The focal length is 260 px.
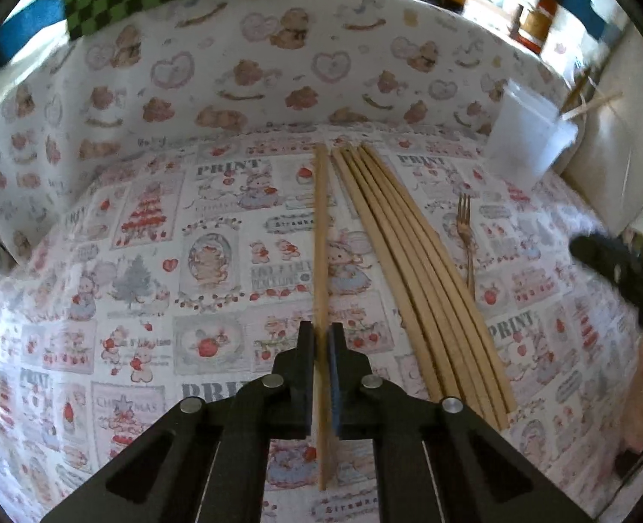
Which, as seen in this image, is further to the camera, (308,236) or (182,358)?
(308,236)

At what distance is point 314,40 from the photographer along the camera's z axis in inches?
6.28

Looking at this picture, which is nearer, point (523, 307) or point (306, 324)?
point (306, 324)

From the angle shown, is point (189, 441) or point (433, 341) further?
point (433, 341)

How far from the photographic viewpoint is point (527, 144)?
0.187 meters

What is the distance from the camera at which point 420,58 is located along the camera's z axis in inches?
7.44

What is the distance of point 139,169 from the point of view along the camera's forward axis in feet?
0.627

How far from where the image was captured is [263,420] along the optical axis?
0.207 ft

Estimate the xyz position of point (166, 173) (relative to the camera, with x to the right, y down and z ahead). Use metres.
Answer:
(-0.132, -0.075, 0.189)

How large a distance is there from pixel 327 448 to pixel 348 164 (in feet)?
0.651

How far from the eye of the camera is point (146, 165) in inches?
7.63

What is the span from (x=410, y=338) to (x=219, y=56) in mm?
240

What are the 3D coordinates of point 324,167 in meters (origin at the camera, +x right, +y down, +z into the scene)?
(0.002, -0.074, 0.201)

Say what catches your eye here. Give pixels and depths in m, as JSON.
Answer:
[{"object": "single wooden chopstick", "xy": [320, 232], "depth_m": 0.164}, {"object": "gold fork", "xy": [467, 237], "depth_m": 0.178}]

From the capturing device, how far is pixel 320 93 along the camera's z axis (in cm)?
20.7

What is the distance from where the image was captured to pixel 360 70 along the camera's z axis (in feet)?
0.635

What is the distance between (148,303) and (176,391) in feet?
0.179

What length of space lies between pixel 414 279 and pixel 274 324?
8.6cm
